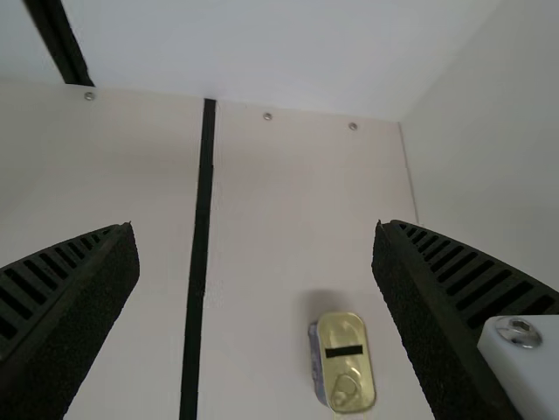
How far from the camera would you say the point at (x=288, y=24) is, in cm? Answer: 41.1 cm
Can you tell me which is farther away, the point at (x=97, y=262) or the point at (x=51, y=226)? Answer: The point at (x=51, y=226)
How far from the point at (x=97, y=262) is the point at (x=284, y=212), in cm? Answer: 38.6 cm
Find the depth of the point at (x=209, y=255). Use cm. Answer: 42.7 cm
